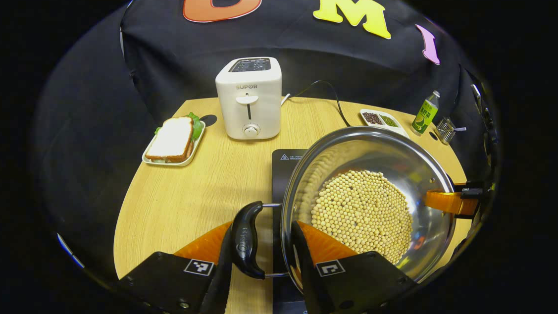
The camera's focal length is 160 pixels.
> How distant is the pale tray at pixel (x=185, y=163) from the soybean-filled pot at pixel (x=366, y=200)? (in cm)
~32.9 cm.
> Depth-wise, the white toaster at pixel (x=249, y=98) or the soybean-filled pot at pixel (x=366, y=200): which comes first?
The soybean-filled pot.
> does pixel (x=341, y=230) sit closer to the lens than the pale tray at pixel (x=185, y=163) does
Yes.
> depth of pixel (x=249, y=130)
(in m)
~0.303 m.
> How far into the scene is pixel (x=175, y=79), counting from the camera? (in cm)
~43.1 cm.
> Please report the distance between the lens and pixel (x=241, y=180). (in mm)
~273 mm.
